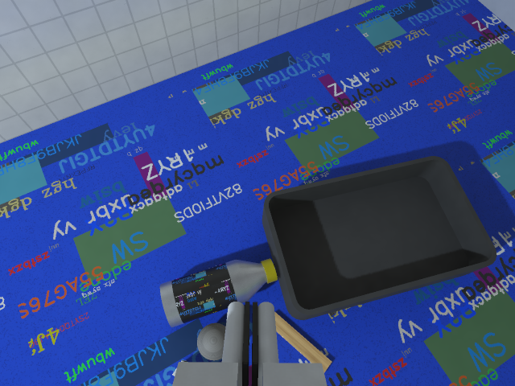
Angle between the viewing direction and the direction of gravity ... 25 deg
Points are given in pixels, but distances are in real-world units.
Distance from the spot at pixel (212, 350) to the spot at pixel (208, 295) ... 2.4 inches
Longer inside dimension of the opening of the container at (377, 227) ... 10.4 inches
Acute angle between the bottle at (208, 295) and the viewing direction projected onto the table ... 67 deg
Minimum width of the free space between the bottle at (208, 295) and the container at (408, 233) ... 0.2 inches
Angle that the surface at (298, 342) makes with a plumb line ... 90 deg
